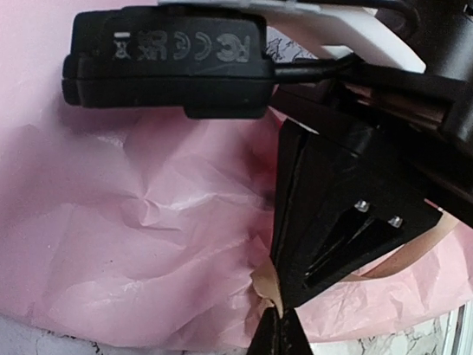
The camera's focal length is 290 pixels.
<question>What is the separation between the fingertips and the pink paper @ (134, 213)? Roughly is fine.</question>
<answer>7 centimeters</answer>
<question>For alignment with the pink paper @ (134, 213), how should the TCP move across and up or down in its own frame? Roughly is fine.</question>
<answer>left by 6 centimeters; up by 3 centimeters</answer>
